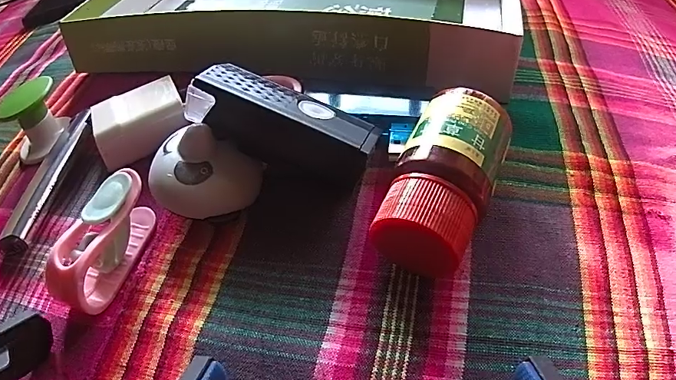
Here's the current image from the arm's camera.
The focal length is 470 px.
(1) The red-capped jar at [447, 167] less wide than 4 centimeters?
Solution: yes
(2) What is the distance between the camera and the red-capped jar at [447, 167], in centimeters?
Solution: 13.0
